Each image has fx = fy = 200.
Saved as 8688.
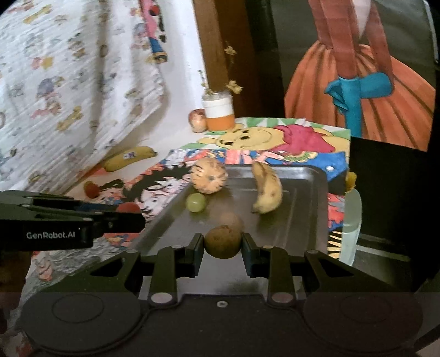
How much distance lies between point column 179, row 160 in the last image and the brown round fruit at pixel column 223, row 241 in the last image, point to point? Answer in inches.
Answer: 12.7 in
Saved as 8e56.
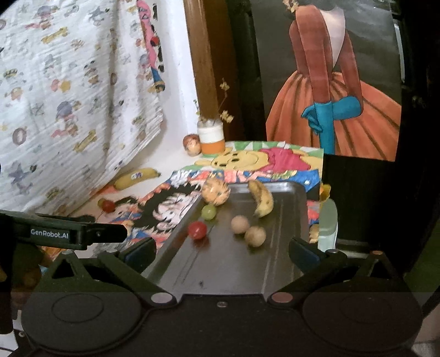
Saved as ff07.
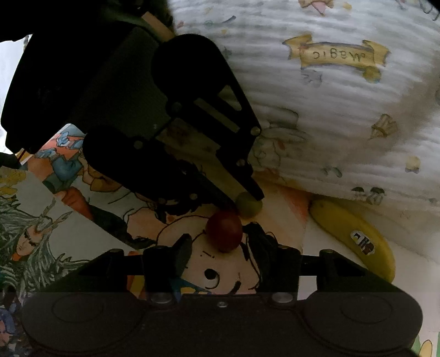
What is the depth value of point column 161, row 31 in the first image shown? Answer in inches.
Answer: 18.4 in
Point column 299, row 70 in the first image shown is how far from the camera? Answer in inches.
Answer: 23.8 in
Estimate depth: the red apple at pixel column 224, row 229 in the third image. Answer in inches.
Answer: 6.3 in
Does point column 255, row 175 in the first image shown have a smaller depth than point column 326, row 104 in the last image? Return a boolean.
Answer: false
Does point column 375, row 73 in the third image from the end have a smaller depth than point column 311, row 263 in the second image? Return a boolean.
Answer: false
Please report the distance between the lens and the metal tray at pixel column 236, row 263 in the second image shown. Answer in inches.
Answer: 10.2 in
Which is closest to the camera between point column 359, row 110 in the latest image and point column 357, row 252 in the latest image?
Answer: point column 359, row 110 in the latest image
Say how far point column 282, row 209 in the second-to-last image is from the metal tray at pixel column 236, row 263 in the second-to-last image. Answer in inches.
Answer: 5.3 in
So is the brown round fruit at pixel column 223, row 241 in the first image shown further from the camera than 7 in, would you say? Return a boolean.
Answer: false
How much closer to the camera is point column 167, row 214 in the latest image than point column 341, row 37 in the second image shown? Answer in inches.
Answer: 12.8 in
